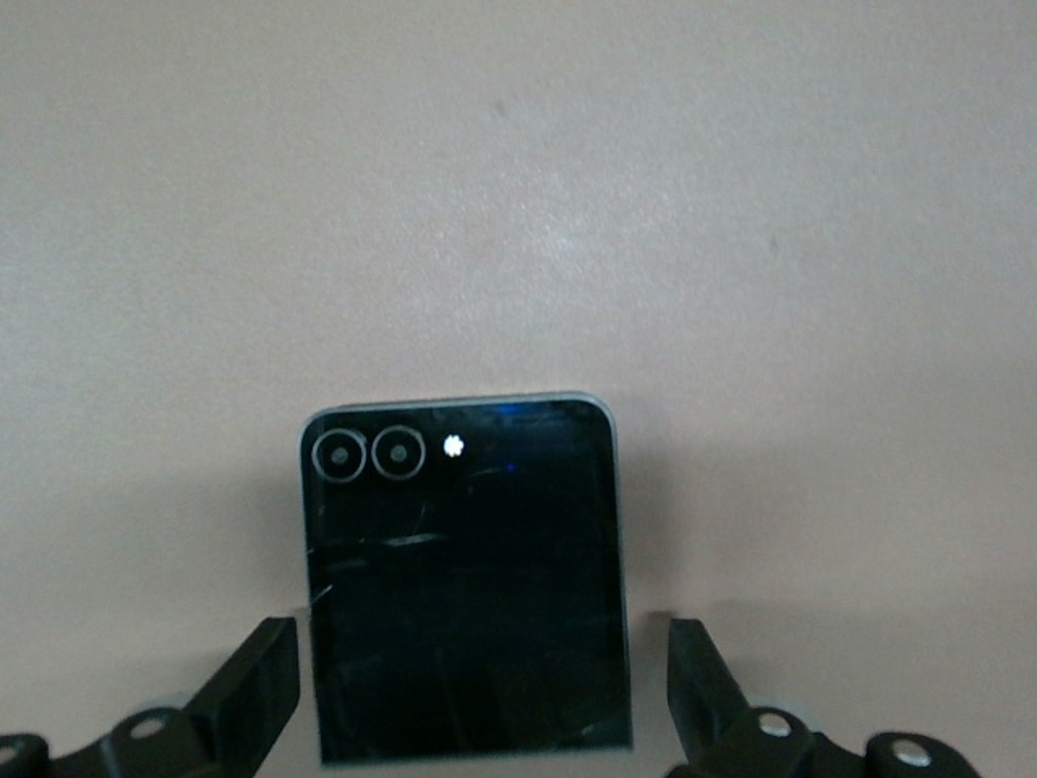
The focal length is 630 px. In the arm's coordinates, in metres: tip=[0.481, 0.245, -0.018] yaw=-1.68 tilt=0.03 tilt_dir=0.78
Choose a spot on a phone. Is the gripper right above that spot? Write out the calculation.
Phone: pixel (465, 558)
Going straight down, the gripper lands at: (484, 633)
Gap right in the picture ≈ -0.001 m
Gap up in the picture ≈ 0.027 m
Picture right, in the arm's axes = (cos(yaw), sin(yaw)) = (cos(-1.68), sin(-1.68)) = (-0.109, -0.994)
Picture up, in the arm's axes = (-sin(yaw), cos(yaw)) = (0.994, -0.109)
Move = gap right * picture right + gap up * picture up = -0.001 * (-0.109, -0.994) + 0.027 * (0.994, -0.109) = (0.027, -0.002) m
Goal = tip + move = (0.481, 0.245) + (0.027, -0.002) = (0.508, 0.243) m
Distance to move = sqrt(0.027^2 + (-0.002)^2) = 0.027 m
Lined up (within 0.02 m)? 0.027 >= 0.02, so no
